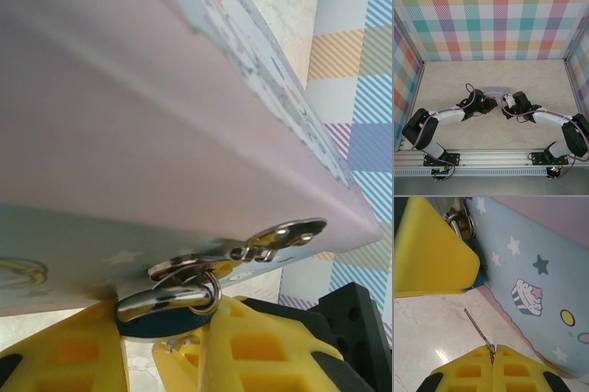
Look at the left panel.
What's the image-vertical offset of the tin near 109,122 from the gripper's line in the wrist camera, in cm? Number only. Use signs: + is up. 6.4
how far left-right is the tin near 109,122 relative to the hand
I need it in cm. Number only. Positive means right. -0.7
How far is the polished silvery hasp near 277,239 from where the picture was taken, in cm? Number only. 7.5
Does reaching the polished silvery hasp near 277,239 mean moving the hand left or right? right
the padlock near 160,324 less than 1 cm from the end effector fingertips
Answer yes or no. no
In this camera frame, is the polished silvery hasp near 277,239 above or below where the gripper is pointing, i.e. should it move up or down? up
